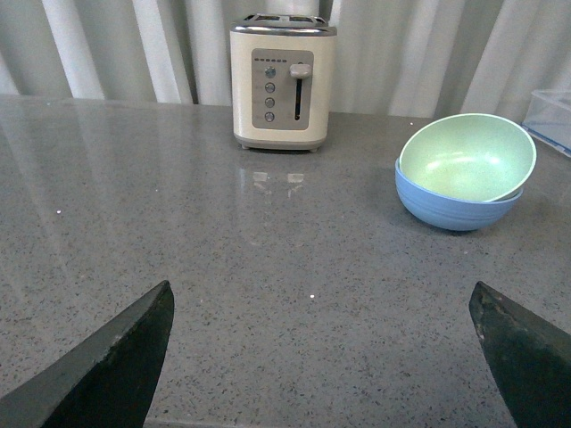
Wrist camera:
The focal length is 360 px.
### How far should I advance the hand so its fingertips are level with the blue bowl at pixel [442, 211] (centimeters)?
25.6 centimeters forward.

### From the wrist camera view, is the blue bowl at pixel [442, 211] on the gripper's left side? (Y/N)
N

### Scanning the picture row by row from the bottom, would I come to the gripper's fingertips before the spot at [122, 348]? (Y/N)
N.

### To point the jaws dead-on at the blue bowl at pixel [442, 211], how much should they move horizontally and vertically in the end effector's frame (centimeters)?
16.1 centimeters right, 11.4 centimeters down.

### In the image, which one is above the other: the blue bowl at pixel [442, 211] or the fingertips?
The blue bowl at pixel [442, 211].

